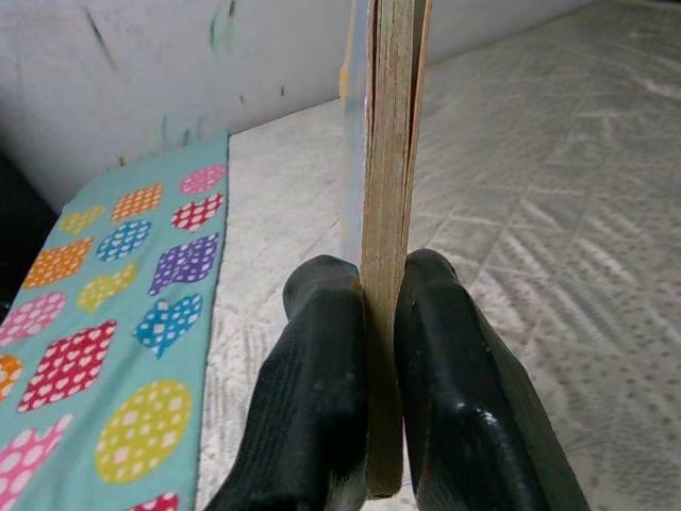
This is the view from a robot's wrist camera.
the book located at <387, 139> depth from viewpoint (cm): 7.7
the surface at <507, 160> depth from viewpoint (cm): 82.3
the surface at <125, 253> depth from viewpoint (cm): 94.9
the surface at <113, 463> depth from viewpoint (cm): 55.3
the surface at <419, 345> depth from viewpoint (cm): 6.6
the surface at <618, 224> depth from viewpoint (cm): 62.1
